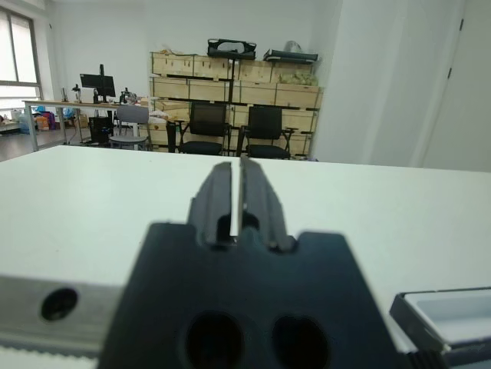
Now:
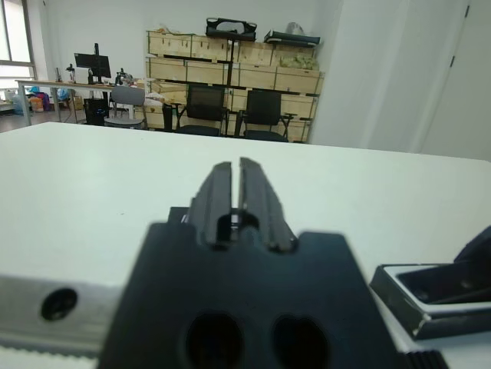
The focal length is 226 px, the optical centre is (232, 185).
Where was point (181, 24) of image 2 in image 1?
[183, 45]
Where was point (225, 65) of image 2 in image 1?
[227, 83]
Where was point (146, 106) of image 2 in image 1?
[150, 124]
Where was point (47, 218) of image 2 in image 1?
[65, 249]
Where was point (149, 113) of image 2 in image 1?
[153, 130]
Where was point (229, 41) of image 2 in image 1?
[230, 60]
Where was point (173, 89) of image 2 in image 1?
[176, 107]
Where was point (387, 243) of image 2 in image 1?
[401, 267]
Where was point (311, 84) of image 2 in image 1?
[311, 99]
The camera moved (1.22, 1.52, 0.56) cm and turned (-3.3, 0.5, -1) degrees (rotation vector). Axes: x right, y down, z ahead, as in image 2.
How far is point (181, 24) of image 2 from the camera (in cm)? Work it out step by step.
In image 1: (183, 45)
Lens distortion: small
Without the rotation = (183, 45) rotated by (3.3, -0.5, 1) degrees = (182, 25)
Disparity in x = 182 - 181 = 1 px, too small to triangulate
Depth by eye: about 294.7 cm
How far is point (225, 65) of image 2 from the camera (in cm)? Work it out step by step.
In image 1: (227, 83)
Lens distortion: small
Without the rotation = (227, 83) rotated by (3.3, -0.5, 1) degrees = (227, 67)
Disparity in x = 227 - 225 = 2 px, too small to triangulate
Depth by eye: about 253.4 cm
